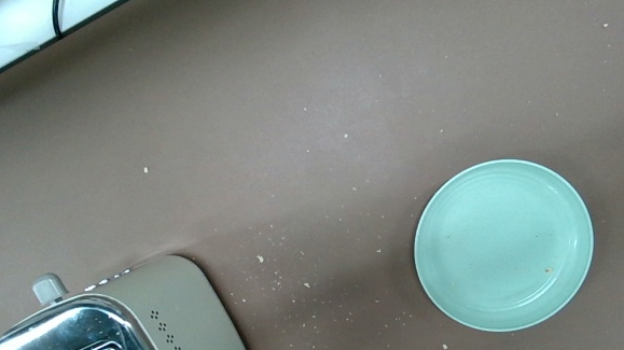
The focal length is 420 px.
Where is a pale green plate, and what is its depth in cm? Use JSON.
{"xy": [504, 232], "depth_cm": 48.3}
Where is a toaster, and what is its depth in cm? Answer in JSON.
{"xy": [153, 320], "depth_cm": 37.1}
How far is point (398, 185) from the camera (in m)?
0.49
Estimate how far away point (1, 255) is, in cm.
53.9
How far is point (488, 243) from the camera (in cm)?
48.7
